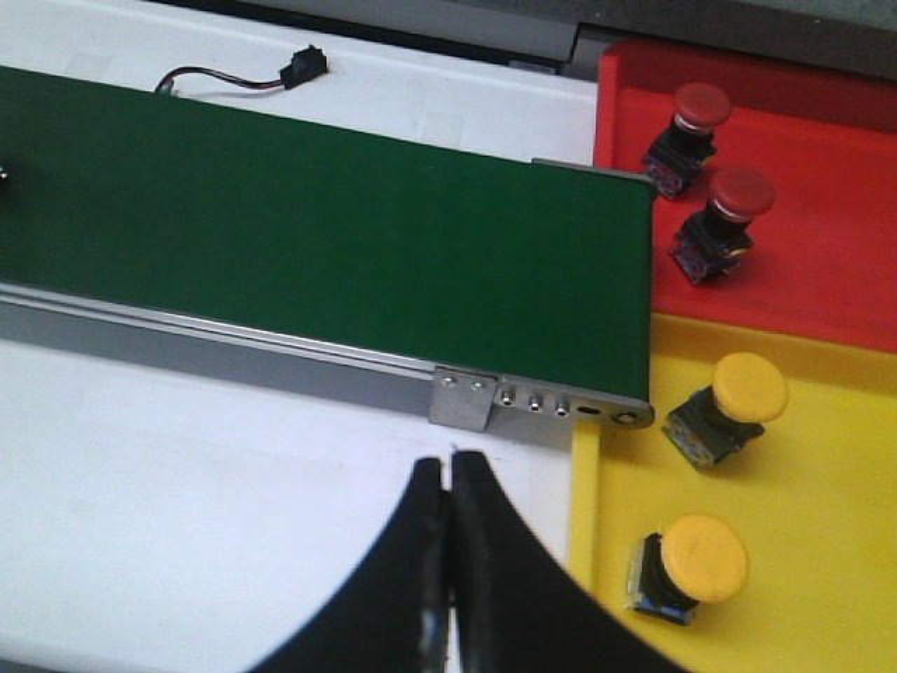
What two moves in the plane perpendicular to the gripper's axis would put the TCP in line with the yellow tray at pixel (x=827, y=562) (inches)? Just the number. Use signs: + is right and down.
(8.0, 7.3)
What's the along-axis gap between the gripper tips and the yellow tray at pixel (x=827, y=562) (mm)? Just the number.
213
